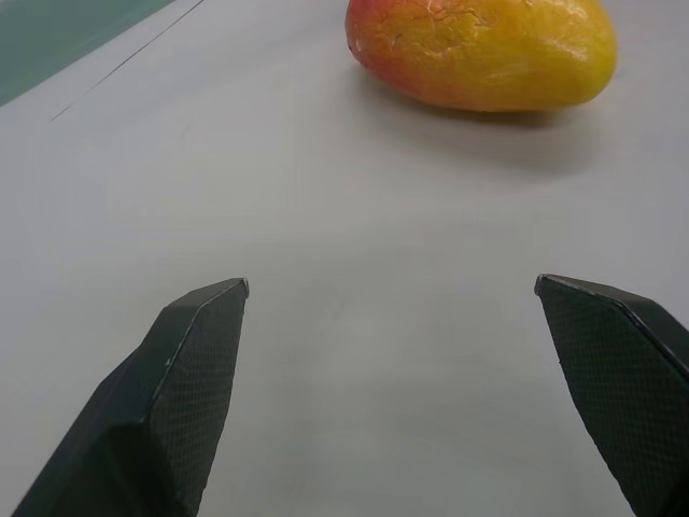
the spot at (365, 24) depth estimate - 16.8 cm
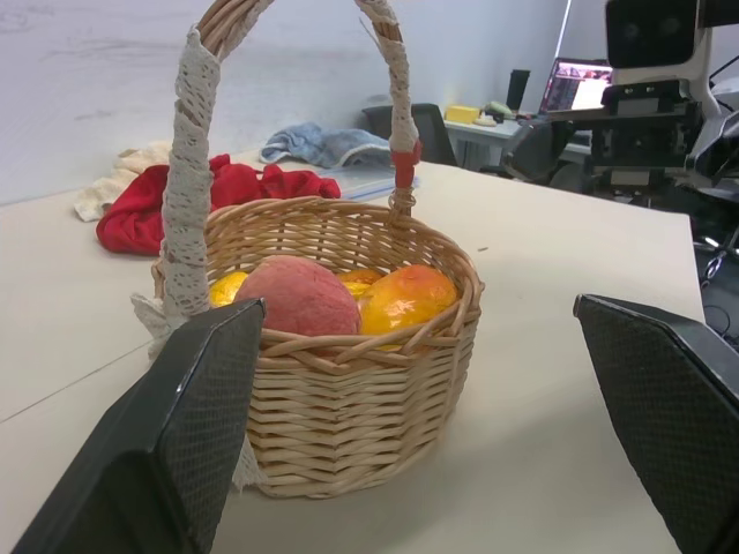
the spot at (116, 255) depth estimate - 49.6 cm
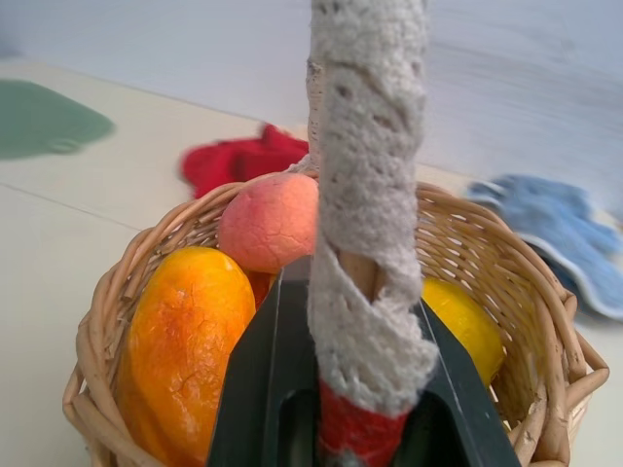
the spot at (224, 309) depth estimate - 15.8 cm
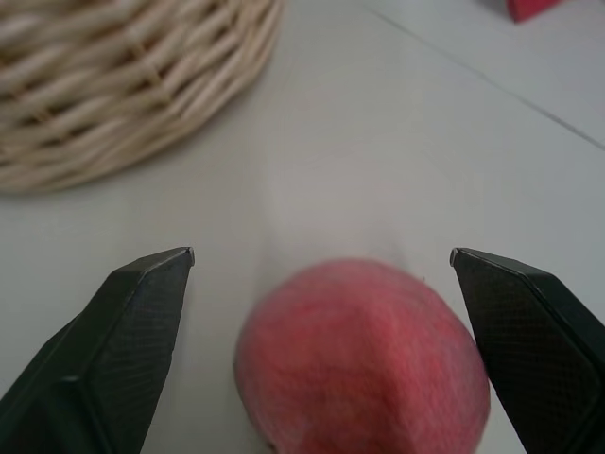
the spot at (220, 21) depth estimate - 11.4 cm
